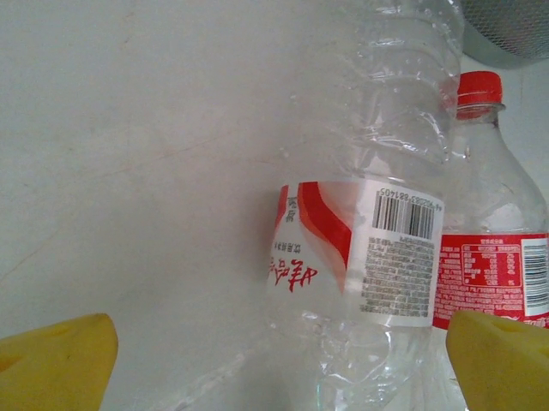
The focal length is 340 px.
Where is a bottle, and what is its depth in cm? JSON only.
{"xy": [352, 280], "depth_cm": 11.3}
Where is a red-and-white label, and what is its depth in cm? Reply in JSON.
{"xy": [491, 274], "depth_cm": 14.8}
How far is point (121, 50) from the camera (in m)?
0.14
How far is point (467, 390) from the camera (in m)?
0.09
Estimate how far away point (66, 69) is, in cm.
13.3
